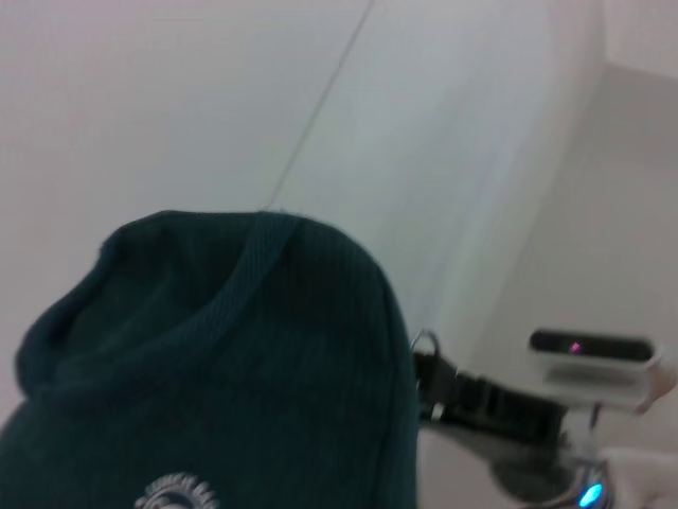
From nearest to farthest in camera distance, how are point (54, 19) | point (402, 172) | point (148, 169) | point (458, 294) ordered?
1. point (54, 19)
2. point (148, 169)
3. point (402, 172)
4. point (458, 294)

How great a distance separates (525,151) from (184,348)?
46.50 inches

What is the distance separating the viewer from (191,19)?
53.6cm

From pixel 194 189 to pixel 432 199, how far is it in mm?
516

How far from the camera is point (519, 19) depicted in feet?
3.48

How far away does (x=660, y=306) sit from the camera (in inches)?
54.97

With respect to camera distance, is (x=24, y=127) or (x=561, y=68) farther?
(x=561, y=68)

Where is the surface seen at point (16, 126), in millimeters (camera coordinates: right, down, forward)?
(-219, -91, 452)

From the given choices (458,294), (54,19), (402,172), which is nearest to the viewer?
(54,19)

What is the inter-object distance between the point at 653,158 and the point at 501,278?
43.6 cm

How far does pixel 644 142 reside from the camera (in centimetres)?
148.9

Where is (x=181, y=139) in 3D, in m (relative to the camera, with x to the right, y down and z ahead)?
(-0.133, -0.105, 0.574)

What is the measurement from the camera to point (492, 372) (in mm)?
1463

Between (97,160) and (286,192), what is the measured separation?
0.25 meters

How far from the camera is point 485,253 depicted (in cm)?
132.0

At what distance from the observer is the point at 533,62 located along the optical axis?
1174mm

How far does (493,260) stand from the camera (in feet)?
4.51

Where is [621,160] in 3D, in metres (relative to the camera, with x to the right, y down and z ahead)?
(0.662, -0.223, 1.493)

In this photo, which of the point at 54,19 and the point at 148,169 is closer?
the point at 54,19

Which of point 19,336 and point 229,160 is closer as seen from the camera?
point 19,336

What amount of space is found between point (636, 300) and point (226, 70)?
114.9cm

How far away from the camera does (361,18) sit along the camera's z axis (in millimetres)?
720

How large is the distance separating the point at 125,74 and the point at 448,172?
643mm
